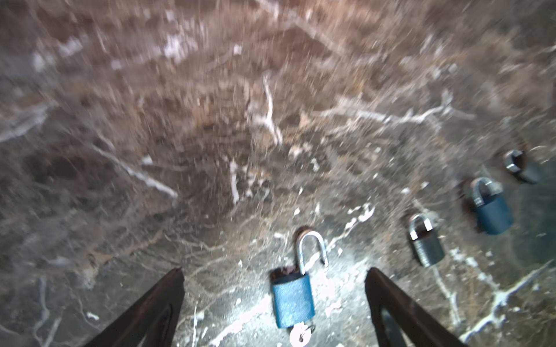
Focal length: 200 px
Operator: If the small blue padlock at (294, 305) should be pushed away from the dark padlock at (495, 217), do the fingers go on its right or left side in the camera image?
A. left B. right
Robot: B. right
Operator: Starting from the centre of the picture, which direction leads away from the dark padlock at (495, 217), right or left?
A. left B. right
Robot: A. left
